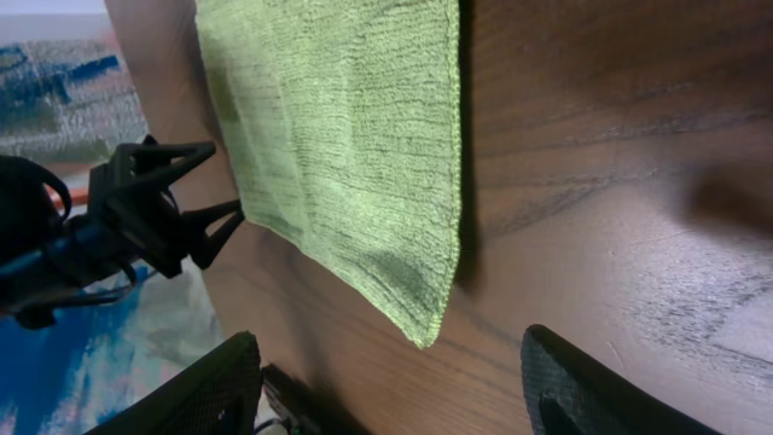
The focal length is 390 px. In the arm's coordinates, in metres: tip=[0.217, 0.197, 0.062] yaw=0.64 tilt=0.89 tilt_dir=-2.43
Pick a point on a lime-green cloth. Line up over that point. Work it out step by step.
Lime-green cloth: at (333, 70)
Where the gripper would land: (554, 252)
Error right in the image ≈ -0.135 m
Error up in the image ≈ 0.047 m
Image right, in the arm's axes = (cos(yaw), sin(yaw)) = (cos(0.64), sin(0.64)) = (0.802, 0.597)
Image up, in the arm's axes = (-sin(yaw), cos(yaw)) = (-0.597, 0.802)
Move = error right × image right + error up × image up = -0.135 × (0.802, 0.597) + 0.047 × (-0.597, 0.802) = (-0.136, -0.043) m
Goal = tip + move = (0.217, 0.197) + (-0.136, -0.043) = (0.081, 0.154) m
Length of the move = √((-0.136)² + (-0.043)²) = 0.143 m
Lined up already (within 0.02 m)? 0.143 ≥ 0.02, so no
